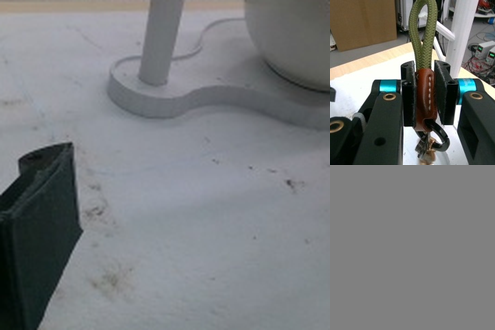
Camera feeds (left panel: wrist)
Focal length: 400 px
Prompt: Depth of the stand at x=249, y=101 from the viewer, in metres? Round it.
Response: 0.30 metres

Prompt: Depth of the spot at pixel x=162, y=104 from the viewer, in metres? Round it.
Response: 0.26 metres

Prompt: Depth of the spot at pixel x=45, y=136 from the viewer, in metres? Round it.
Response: 0.23 metres

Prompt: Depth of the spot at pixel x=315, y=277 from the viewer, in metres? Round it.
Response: 0.19 metres

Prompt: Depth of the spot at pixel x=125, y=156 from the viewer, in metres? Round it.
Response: 0.23 metres

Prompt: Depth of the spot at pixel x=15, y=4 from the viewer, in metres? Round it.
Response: 0.36 metres

